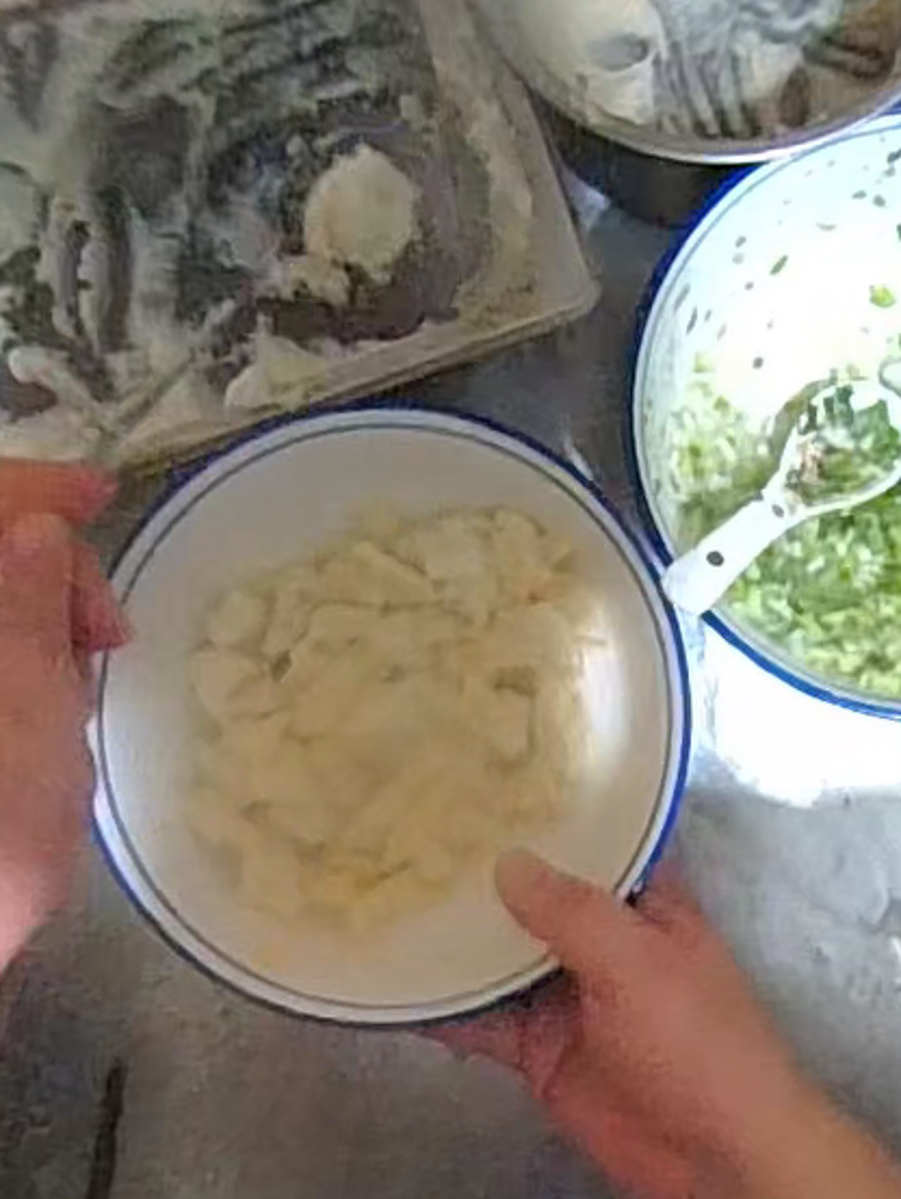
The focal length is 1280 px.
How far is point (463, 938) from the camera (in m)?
0.420
